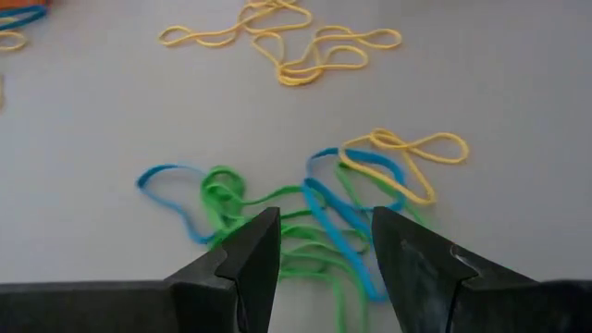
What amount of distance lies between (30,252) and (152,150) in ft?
0.306

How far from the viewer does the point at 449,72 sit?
0.259 m

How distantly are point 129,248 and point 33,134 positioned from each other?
0.140 metres

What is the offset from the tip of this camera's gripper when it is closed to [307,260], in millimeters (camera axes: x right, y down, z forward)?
(-5, 33, 63)

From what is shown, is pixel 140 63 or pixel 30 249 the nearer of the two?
pixel 30 249

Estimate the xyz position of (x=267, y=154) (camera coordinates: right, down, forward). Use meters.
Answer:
(-0.022, -0.011, 0.216)

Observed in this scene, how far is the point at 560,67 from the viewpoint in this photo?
0.852ft

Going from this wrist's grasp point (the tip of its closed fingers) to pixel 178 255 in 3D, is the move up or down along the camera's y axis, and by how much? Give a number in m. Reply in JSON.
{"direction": "down", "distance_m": 0.032}

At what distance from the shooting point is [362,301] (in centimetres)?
16.0

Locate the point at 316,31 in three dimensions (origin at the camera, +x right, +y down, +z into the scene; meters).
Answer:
(0.018, -0.136, 0.295)

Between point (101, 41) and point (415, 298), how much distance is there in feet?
1.174

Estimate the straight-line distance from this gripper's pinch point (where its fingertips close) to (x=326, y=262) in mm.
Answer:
71

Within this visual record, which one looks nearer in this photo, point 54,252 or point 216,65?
point 54,252

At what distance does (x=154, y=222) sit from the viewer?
189 millimetres

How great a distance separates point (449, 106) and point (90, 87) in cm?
30.5

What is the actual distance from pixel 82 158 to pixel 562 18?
0.456 meters

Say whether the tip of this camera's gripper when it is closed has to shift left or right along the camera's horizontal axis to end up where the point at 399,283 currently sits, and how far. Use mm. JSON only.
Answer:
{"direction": "right", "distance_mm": 18}

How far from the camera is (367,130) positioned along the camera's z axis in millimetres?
225

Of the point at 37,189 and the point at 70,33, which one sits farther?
the point at 70,33

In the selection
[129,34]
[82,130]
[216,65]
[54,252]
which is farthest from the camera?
[129,34]

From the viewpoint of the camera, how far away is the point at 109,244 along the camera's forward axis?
181mm

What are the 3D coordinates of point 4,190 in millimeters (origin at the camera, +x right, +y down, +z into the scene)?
(-203, 14, 204)

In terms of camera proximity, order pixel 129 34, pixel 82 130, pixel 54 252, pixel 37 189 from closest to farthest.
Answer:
pixel 54 252 → pixel 37 189 → pixel 82 130 → pixel 129 34

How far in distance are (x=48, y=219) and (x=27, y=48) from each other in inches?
8.40

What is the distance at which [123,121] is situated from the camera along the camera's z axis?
237 mm

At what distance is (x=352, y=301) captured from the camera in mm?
160

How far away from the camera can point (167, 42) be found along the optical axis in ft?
0.963
